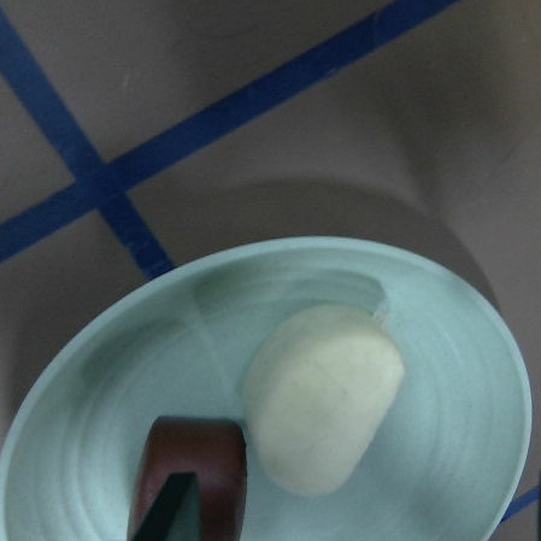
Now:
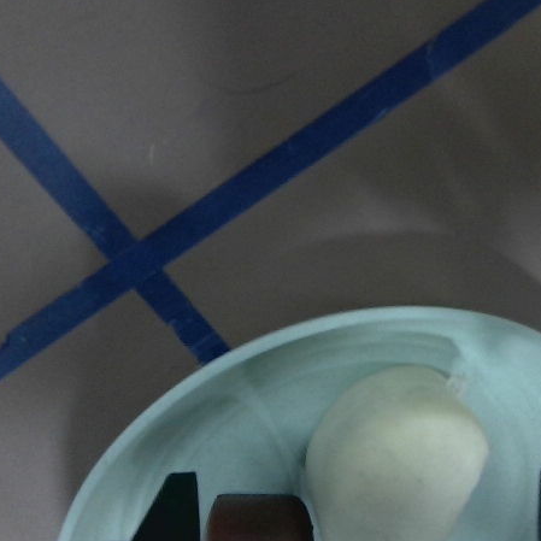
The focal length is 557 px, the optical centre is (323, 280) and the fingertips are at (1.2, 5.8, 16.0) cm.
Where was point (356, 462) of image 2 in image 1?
[290, 373]
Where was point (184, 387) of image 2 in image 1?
[138, 294]
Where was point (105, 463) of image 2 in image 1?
[56, 366]
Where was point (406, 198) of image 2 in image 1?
[346, 149]
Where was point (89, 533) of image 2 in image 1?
[33, 440]
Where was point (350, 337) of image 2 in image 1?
[290, 271]
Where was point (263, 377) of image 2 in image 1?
[209, 304]
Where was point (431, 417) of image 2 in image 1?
[358, 337]
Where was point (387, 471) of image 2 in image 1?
[316, 382]
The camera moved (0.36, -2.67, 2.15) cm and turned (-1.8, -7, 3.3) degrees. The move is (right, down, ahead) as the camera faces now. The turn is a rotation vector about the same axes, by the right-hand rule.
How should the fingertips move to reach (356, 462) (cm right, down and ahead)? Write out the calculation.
In image 1: (290, 373)
Lens distortion: small
Without the rotation = (290, 373) rotated by (1.8, 7, -3.3) degrees = (363, 355)
Parallax in y = 355 − 462 = -107 px
Pixels from centre = 355 − 280 = 75 px
Depth = (focal length × move down − pixels from centre × move ahead) / parallax = (557 × (-2.67) − 75 × 2.15) / (-107) = (-1487.19 − 161.25) / (-107) = -1648.44 / (-107) = 15.4 cm
Right of the camera = (x − centre x) × depth / focal length = (356 − 323) × 15.4 / 557 = 0.9 cm
Down from the camera = (y − centre y) × depth / focal length = (462 − 280) × 15.4 / 557 = 5.0 cm
From the fingertips = (right, down, depth) − fingertips = (0.9, 5.0, 15.4) − (1.2, 5.8, 16.0) = (-0.3, -0.8, -0.6) cm
If I closed now, would that point be between the fingertips? yes
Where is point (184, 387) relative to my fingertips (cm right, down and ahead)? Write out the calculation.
In image 1: (138, 294)
Lens distortion: small
Without the rotation = (138, 294) rotated by (1.8, 7, -3.3) degrees = (212, 285)
Parallax in y = 285 − 387 = -102 px
Pixels from centre = 285 − 280 = 5 px
Depth = (focal length × move down − pixels from centre × move ahead) / parallax = (557 × (-2.67) − 5 × 2.15) / (-102) = (-1487.19 − 10.75) / (-102) = -1497.94 / (-102) = 14.7 cm
Right of the camera = (x − centre x) × depth / focal length = (184 − 323) × 14.7 / 557 = -3.7 cm
Down from the camera = (y − centre y) × depth / focal length = (387 − 280) × 14.7 / 557 = 2.8 cm
From the fingertips = (right, down, depth) − fingertips = (-3.7, 2.8, 14.7) − (1.2, 5.8, 16.0) = (-4.9, -3.0, -1.3) cm
If I closed now, would that point be between the fingertips? no
